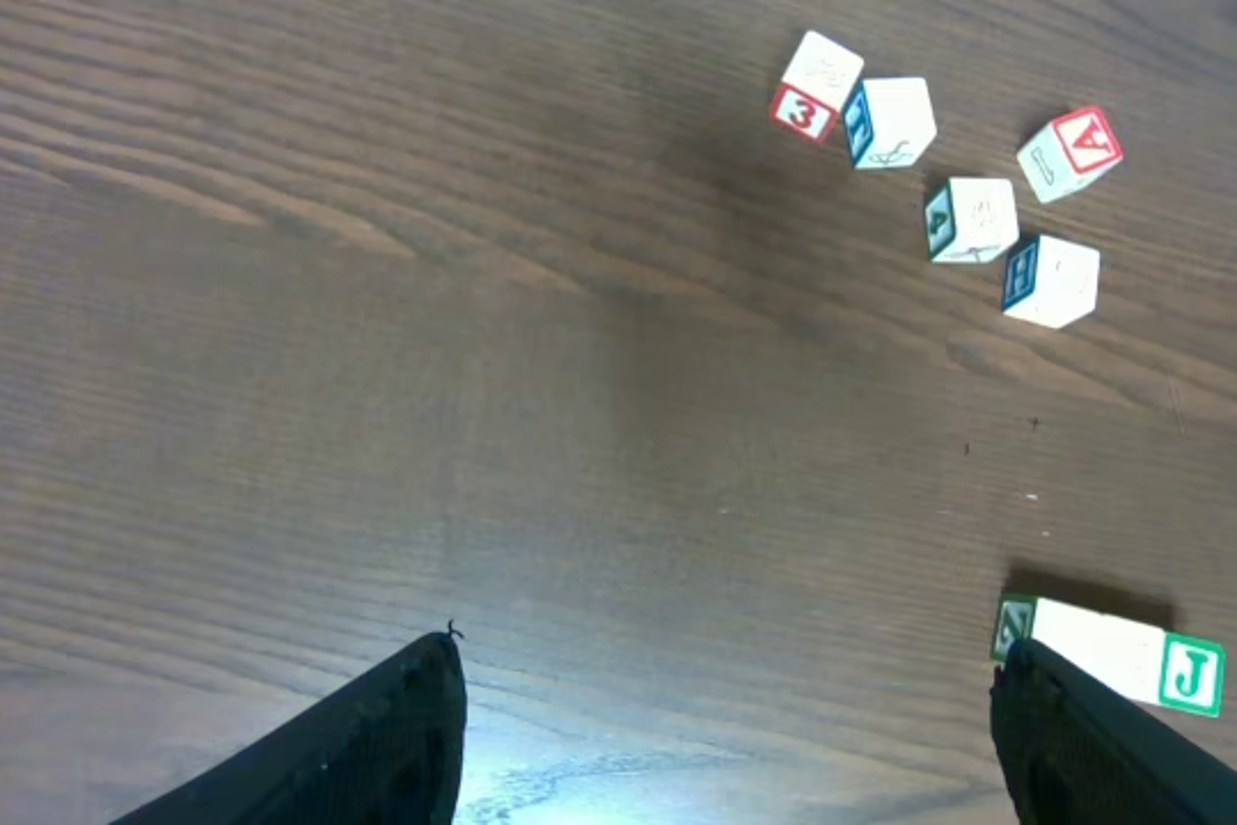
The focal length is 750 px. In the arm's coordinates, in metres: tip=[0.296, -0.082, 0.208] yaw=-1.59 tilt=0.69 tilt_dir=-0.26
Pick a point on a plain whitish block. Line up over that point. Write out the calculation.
Plain whitish block: pixel (887, 113)
Spot straight below the gripper: (622, 603)
Gap right in the image ≈ 0.104 m
Gap up in the image ≈ 0.211 m
Image right, in the arm's axes = (cos(yaw), sin(yaw)) = (cos(-1.59), sin(-1.59)) = (-0.019, -1.000)
Image up, in the arm's axes = (-sin(yaw), cos(yaw)) = (1.000, -0.019)
Move = gap right × image right + gap up × image up = 0.104 × (-0.019, -1.000) + 0.211 × (1.000, -0.019) = (0.209, -0.108) m
New position = tip + move = (0.296, -0.082) + (0.209, -0.108) = (0.505, -0.190) m
Distance to move = √(0.209² + (-0.108)²) = 0.235 m
Already lined up (within 0.02 m)? 0.235 ≥ 0.02, so no
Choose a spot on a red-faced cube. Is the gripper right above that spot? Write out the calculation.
Red-faced cube: pixel (825, 67)
Spot straight below the gripper: (622, 603)
Gap right in the image ≈ 0.076 m
Gap up in the image ≈ 0.228 m
Image right, in the arm's axes = (cos(yaw), sin(yaw)) = (cos(-1.59), sin(-1.59)) = (-0.019, -1.000)
Image up, in the arm's axes = (-sin(yaw), cos(yaw)) = (1.000, -0.019)
Move = gap right × image right + gap up × image up = 0.076 × (-0.019, -1.000) + 0.228 × (1.000, -0.019) = (0.227, -0.080) m
New position = tip + move = (0.296, -0.082) + (0.227, -0.080) = (0.523, -0.162) m
Distance to move = √(0.227² + (-0.080)²) = 0.241 m
Lined up (within 0.02 m)? 0.241 ≥ 0.02, so no
